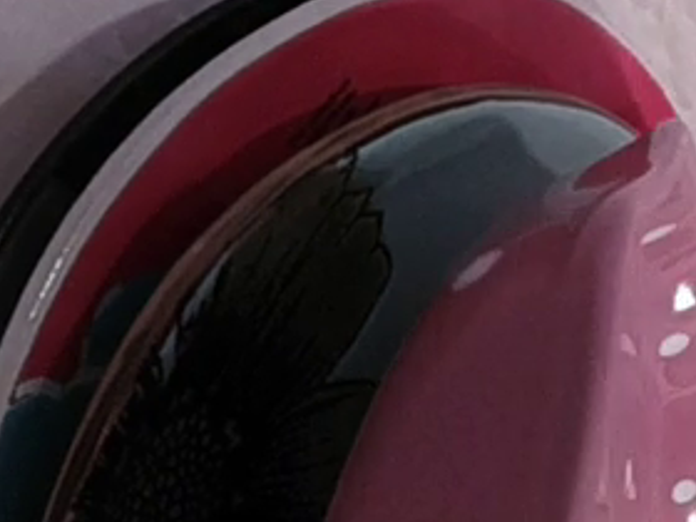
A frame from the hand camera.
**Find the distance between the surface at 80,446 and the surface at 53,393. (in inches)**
0.4 inches

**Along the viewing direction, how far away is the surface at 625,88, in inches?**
6.9 inches

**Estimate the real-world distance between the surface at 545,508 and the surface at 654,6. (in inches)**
8.8 inches

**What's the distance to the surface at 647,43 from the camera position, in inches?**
9.9 inches

